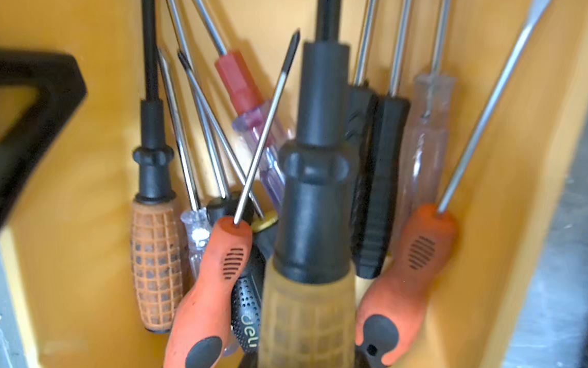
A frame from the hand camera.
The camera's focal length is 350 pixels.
**Question:** What's the spatial distance between the surface at (423, 308) and the surface at (158, 309)?
**Answer:** around 4.6in

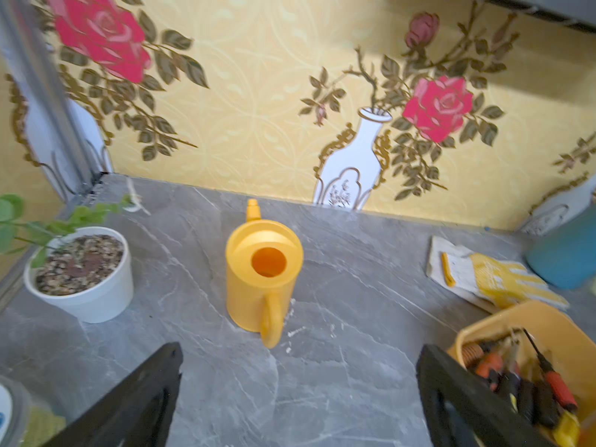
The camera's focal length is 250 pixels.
**Question:** What's the spatial distance between the surface at (135, 49) and the watering can at pixel (264, 278)?
**Answer:** around 14.8in

